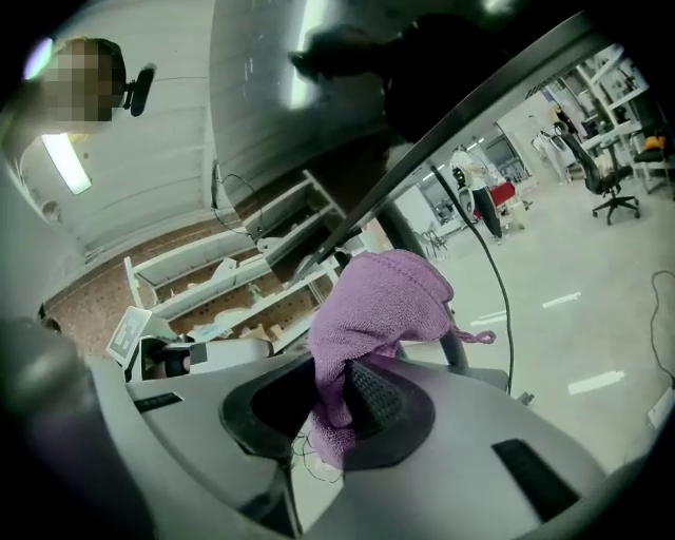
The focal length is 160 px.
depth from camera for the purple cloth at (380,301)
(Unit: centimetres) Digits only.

9.4

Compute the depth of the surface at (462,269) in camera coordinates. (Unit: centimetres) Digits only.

203.1

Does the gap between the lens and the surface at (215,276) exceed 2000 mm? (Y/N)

N

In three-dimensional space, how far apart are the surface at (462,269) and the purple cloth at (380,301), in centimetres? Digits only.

271.4

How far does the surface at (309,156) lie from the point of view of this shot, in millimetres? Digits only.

180

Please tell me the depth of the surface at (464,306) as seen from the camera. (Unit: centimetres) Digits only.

133.2

